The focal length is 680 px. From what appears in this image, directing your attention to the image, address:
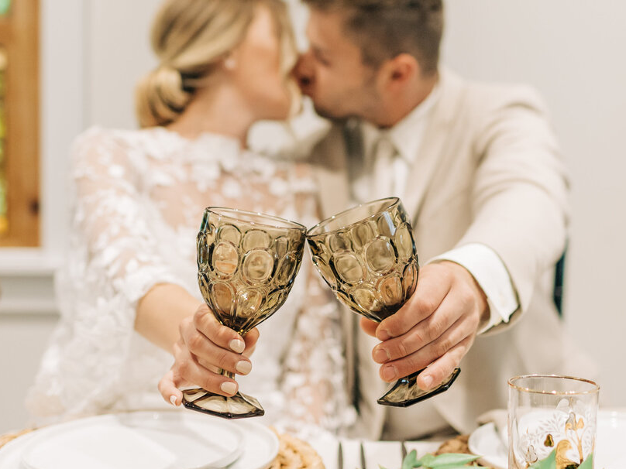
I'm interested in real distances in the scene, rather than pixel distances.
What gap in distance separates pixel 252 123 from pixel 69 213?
413 millimetres

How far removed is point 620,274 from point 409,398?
1.51 metres

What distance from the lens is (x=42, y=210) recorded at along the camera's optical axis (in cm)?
211

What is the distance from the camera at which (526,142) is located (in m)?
1.18

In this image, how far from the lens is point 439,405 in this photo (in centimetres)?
118

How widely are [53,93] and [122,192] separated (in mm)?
1035

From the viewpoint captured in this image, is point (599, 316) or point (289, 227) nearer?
point (289, 227)

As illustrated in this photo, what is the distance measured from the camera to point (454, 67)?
208 centimetres

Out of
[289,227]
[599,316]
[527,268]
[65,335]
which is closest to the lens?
[289,227]

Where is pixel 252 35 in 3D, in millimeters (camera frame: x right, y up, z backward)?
(-122, 405, -1367)

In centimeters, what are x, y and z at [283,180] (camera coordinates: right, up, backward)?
(-6, 11, -139)

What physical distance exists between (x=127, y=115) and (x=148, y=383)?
114cm

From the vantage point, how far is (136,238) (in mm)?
1052

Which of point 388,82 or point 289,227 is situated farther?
point 388,82

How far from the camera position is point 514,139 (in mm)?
1191

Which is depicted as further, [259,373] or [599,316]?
[599,316]

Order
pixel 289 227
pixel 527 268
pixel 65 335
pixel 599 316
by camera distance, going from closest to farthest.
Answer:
pixel 289 227
pixel 527 268
pixel 65 335
pixel 599 316

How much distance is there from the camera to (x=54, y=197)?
2.09 m

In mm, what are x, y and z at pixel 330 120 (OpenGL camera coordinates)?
(38, 247, -1460)

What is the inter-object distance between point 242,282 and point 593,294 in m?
1.64

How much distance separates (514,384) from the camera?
0.54m

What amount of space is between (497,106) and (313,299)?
51 centimetres

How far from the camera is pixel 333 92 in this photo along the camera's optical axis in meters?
1.38
